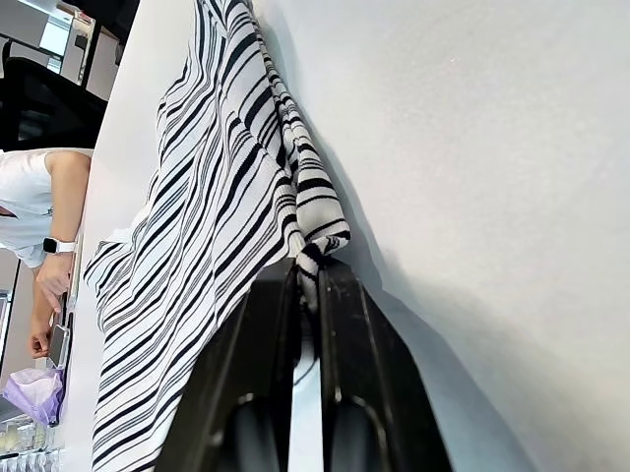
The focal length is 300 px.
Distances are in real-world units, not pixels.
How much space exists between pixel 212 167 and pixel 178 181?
6.3 cm

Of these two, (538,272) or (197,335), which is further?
(197,335)

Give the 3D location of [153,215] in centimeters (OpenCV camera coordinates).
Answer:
(-13.8, -3.0, 24.9)

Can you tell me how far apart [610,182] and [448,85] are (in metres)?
0.049

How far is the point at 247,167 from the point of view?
0.141m

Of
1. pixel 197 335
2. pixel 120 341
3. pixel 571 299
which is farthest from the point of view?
pixel 120 341

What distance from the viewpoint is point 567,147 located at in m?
0.066

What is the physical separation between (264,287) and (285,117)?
0.295ft

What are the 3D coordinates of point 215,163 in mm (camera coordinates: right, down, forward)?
(-60, -52, 173)

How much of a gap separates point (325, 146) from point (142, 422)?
219mm

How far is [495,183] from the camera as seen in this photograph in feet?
0.244

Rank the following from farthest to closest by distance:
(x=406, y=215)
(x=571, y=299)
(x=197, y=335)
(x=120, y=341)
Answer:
1. (x=120, y=341)
2. (x=197, y=335)
3. (x=406, y=215)
4. (x=571, y=299)

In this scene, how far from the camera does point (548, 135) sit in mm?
69

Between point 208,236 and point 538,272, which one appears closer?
point 538,272

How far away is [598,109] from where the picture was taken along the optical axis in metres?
0.064

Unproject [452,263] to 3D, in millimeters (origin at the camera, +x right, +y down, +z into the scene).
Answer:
(35, 3, 79)

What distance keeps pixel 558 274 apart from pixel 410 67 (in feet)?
0.250

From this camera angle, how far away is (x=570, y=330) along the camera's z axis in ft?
0.203

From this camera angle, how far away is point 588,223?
6.2cm

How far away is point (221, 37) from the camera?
0.190 m

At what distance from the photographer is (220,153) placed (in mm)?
168

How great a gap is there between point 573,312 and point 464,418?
0.113ft

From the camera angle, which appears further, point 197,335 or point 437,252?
point 197,335
